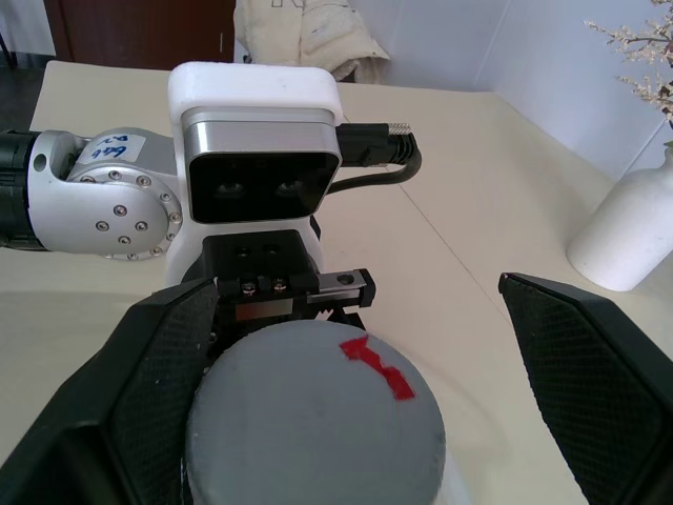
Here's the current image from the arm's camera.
- the spot at column 368, row 58 depth (from camera): 125.4 centimetres
- the spot at column 313, row 18 depth (from camera): 119.6 centimetres
- the spot at column 81, row 206 depth (from camera): 18.4 centimetres
- the spot at column 163, row 231 depth (from camera): 20.2 centimetres
- the spot at column 47, row 107 depth (from camera): 47.6 centimetres
